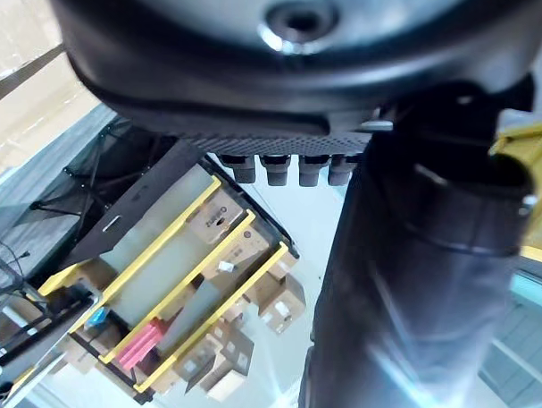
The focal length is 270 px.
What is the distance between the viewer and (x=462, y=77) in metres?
0.045

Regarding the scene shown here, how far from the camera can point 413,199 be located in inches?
1.87

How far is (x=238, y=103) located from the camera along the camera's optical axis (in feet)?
0.171

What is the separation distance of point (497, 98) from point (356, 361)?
57mm

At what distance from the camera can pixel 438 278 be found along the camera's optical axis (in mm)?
44

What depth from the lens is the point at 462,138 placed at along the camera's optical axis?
47mm

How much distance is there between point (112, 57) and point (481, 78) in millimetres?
64

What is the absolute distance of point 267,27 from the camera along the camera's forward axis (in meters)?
0.046

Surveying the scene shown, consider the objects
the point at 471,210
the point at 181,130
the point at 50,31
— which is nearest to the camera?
the point at 471,210

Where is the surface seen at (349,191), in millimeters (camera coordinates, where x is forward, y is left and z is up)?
(64, -19, 3)

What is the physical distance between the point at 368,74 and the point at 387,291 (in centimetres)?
3.9

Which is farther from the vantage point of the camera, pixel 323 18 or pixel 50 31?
pixel 50 31

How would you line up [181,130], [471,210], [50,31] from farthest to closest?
[50,31] → [181,130] → [471,210]

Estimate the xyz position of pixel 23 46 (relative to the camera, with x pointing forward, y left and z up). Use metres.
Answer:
(0.352, 0.302, 0.193)

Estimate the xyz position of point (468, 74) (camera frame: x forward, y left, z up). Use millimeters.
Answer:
(45, -34, 22)

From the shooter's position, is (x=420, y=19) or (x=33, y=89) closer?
(x=420, y=19)

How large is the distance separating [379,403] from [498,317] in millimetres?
31

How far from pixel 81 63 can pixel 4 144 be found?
1.831 ft

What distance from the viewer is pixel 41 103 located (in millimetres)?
454

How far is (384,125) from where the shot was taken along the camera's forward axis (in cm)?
5.6

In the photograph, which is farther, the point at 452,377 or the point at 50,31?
the point at 50,31

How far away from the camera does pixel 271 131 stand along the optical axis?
0.063 meters
